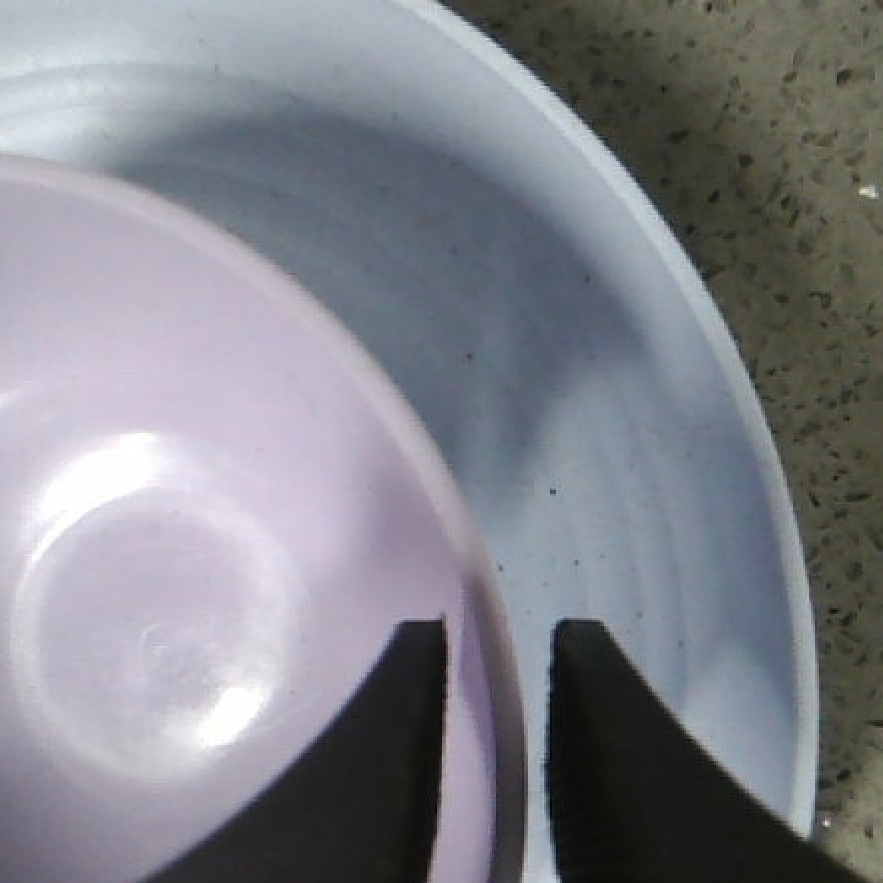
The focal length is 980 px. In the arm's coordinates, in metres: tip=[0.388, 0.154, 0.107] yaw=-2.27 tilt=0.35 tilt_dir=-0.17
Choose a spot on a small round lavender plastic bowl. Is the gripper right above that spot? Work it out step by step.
Small round lavender plastic bowl: at (158, 509)
Spot straight below the gripper: (504, 694)
Offset right in the picture: about -0.061 m
Offset up in the picture: about 0.017 m
Picture right, in the arm's axes = (cos(yaw), sin(yaw)) = (cos(-2.27), sin(-2.27)) = (-0.644, -0.765)
Picture up, in the arm's axes = (-sin(yaw), cos(yaw)) = (0.765, -0.644)
Move = offset right * picture right + offset up * picture up = -0.061 * (-0.644, -0.765) + 0.017 * (0.765, -0.644) = (0.052, 0.036) m
Target = tip + move = (0.388, 0.154) + (0.052, 0.036) = (0.440, 0.190) m
Distance to move = sqrt(0.052^2 + 0.036^2) = 0.063 m
Lined up (within 0.02 m)? 0.063 >= 0.02, so no
